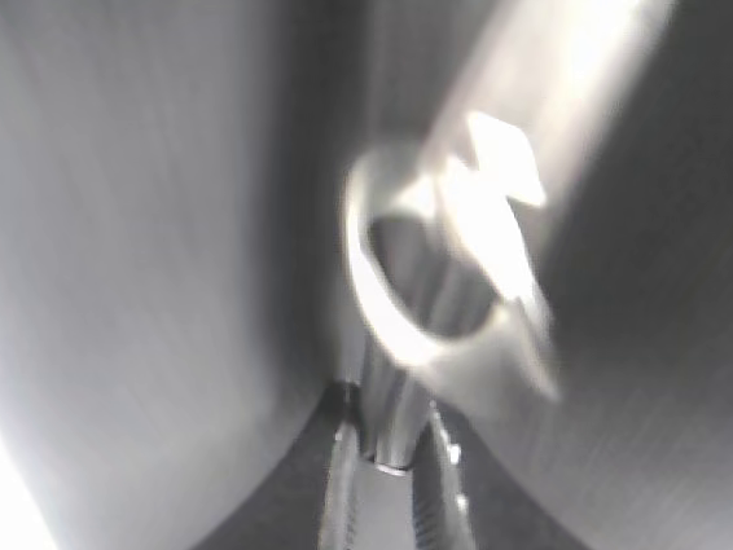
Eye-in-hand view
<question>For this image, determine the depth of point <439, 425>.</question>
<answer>Its depth is about 99 mm.</answer>
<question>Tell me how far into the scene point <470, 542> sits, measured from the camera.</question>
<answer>Point <470, 542> sits about 71 mm away.</answer>
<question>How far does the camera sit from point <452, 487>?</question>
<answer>The camera is 84 mm from point <452, 487>.</answer>
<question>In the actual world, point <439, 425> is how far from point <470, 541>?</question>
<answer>That's roughly 29 mm.</answer>
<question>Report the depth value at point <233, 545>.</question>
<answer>The camera is 70 mm from point <233, 545>.</answer>
